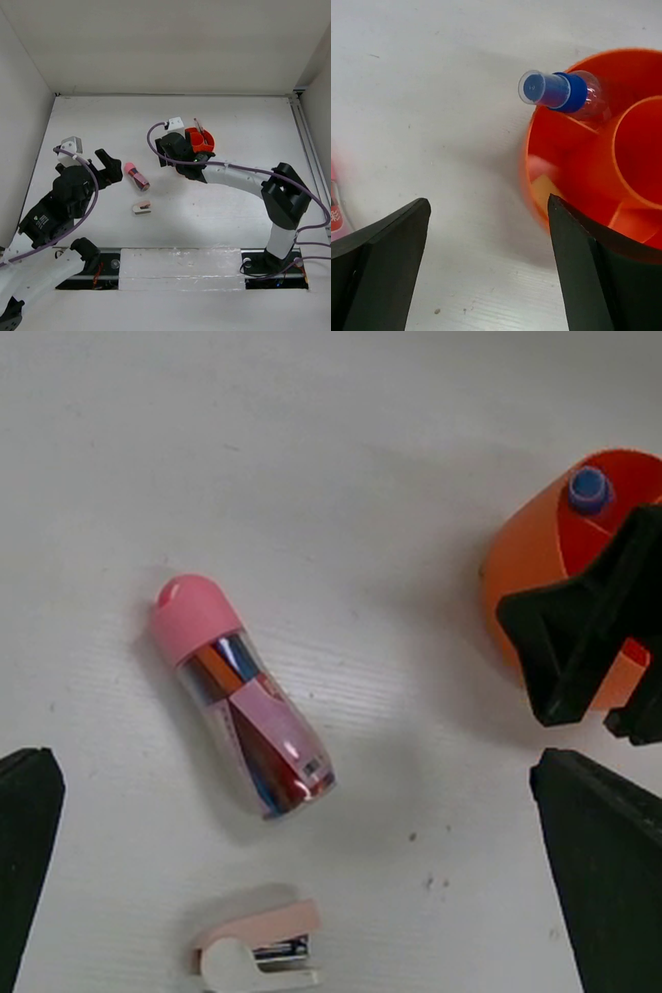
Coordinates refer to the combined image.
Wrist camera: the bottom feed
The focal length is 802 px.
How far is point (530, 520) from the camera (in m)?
0.47
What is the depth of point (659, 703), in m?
0.30
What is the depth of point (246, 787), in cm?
39.3
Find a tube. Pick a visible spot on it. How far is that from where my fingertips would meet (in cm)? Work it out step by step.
Where the fingertips would meet: pixel (296, 764), depth ≈ 14.9 cm
Tube: pixel (246, 695), depth ≈ 39.1 cm
Forward = object depth - fingertip depth = 39.1 - 14.9 = 24.2 cm
Right of the fingertips ≈ -3.4 cm
Down from the fingertips ≈ -0.7 cm
Straight-line distance = √(forward² + right² + down²) = √(24.2² + (-3.4)² + (-0.7)²) = 24.4 cm
